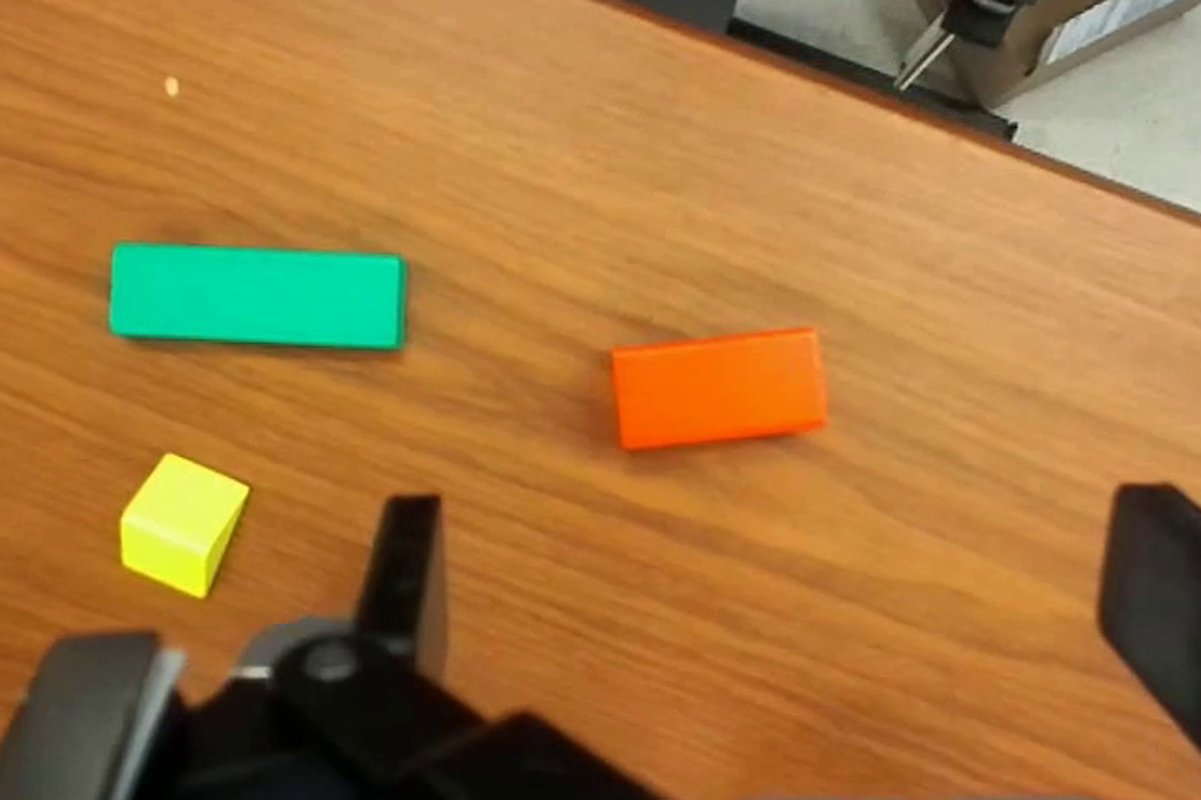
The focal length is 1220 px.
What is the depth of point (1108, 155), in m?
1.144
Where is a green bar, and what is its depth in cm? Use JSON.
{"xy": [237, 295], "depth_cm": 37.8}
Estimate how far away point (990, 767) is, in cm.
38.2
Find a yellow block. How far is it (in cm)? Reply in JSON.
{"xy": [185, 508], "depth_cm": 38.0}
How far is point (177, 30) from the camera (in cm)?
39.3
